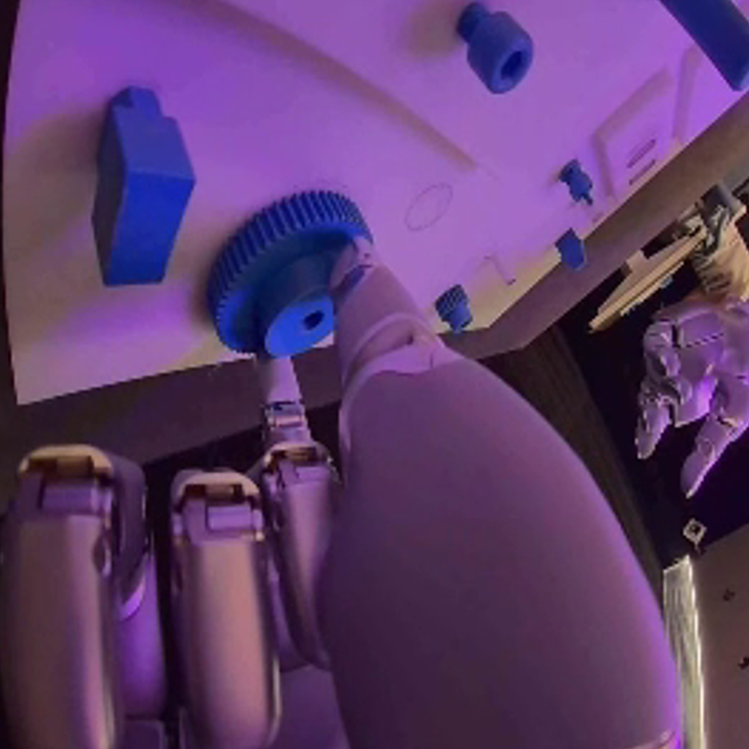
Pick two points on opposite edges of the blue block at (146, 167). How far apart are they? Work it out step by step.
Physical size: about 3.0 cm
Edge pixels: (135, 283), (153, 96)
Size in pixels = sqrt((153 - 135)^2 + (283 - 96)^2) = 188 px
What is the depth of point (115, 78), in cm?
5.2
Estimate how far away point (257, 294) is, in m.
0.12
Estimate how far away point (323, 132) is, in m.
0.09
